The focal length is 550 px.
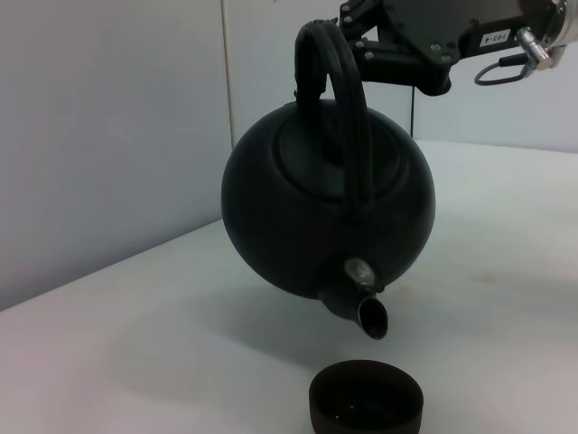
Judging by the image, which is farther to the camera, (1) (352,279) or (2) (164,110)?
(2) (164,110)

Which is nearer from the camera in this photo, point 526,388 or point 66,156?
point 526,388

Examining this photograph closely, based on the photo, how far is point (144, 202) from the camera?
0.494 meters

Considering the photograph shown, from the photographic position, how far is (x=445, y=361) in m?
0.320

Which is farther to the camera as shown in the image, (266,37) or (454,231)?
(266,37)

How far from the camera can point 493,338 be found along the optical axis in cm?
33.9

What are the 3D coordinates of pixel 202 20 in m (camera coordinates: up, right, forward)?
(0.180, -0.073, 0.502)

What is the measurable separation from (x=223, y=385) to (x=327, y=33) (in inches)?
7.62

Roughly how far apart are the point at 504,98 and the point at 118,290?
1.962ft

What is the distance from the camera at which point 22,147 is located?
40.0 cm

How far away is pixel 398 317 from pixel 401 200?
121 millimetres

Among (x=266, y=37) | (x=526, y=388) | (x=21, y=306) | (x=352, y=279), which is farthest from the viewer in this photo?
(x=266, y=37)

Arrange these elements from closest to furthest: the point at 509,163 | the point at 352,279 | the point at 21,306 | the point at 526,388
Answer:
the point at 352,279, the point at 526,388, the point at 21,306, the point at 509,163

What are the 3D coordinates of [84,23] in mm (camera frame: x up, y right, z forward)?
(147, -149, 417)

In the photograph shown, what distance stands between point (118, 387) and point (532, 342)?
0.244m

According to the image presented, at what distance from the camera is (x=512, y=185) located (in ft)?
2.042

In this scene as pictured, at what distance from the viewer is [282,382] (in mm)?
308

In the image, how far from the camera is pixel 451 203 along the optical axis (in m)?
0.577

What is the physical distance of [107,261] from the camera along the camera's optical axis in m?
0.477

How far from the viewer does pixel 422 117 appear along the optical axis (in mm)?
849

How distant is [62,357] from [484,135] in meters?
0.662

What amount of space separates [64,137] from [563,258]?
40.0 cm

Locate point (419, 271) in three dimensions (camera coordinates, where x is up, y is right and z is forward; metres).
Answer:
(-0.041, 0.107, 0.430)
